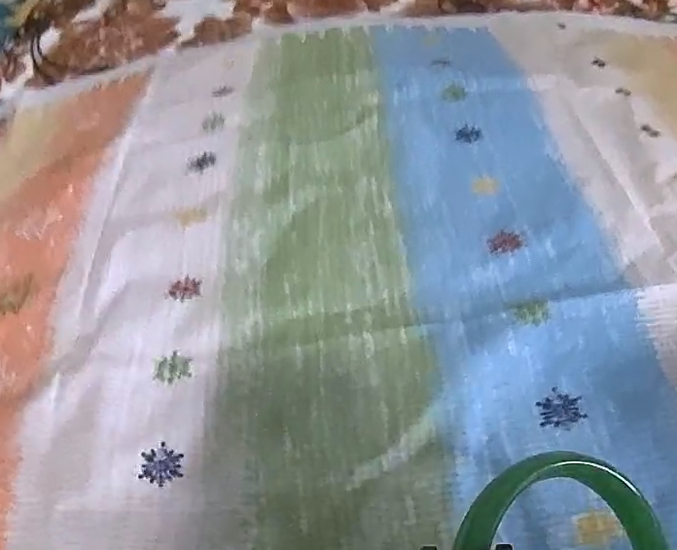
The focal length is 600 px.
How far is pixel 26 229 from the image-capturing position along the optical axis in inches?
16.64

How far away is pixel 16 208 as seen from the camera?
0.449 meters

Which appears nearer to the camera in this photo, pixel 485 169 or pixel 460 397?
pixel 460 397

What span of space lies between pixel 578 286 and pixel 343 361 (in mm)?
132

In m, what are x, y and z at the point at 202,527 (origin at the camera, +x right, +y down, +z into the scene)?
(-0.062, 0.104, 0.238)

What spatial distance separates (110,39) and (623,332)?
0.666 meters

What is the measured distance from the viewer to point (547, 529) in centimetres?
21.8

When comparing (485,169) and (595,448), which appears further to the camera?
(485,169)

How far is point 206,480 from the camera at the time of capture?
255mm

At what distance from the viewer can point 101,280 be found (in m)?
0.362

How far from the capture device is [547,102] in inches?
17.64

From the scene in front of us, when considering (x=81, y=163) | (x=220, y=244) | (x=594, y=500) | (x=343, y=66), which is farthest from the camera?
(x=343, y=66)

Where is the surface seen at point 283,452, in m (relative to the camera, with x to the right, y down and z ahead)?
(-0.026, 0.078, 0.262)

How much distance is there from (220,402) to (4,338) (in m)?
0.171

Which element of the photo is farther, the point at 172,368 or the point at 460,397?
the point at 172,368

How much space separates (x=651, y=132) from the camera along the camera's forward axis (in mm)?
411

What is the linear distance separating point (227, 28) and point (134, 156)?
0.832 feet

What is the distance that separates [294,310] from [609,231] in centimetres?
19.1

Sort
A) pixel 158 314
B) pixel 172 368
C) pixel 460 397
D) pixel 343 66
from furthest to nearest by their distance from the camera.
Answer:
1. pixel 343 66
2. pixel 158 314
3. pixel 172 368
4. pixel 460 397

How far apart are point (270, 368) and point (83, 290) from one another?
0.149 metres

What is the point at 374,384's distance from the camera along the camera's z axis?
283mm

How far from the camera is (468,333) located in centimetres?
29.5

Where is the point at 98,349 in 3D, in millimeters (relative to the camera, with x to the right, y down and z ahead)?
(-137, 35, 321)
